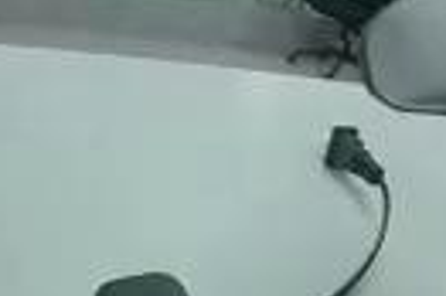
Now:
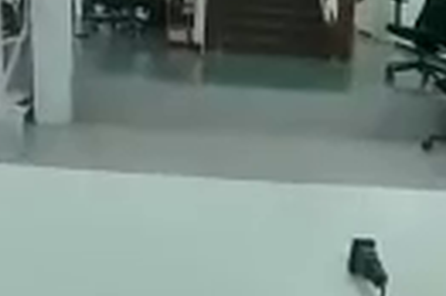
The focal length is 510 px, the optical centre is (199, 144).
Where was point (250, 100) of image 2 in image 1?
[116, 3]
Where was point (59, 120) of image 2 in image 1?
out of view
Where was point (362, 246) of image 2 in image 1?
[345, 136]
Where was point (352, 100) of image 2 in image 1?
[217, 8]
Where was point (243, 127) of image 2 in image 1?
[108, 31]
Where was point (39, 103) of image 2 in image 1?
out of view
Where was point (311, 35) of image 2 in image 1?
out of view
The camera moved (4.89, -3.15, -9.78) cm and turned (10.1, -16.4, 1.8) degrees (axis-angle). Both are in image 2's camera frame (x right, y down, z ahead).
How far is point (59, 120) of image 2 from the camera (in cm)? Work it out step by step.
Match in image 1: out of view, so can't triangulate
Estimated depth ≈ 336.6 cm
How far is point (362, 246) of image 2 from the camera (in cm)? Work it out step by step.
Match in image 1: (345, 136)
Lens distortion: too large to triangulate
Estimated depth ≈ 35.4 cm
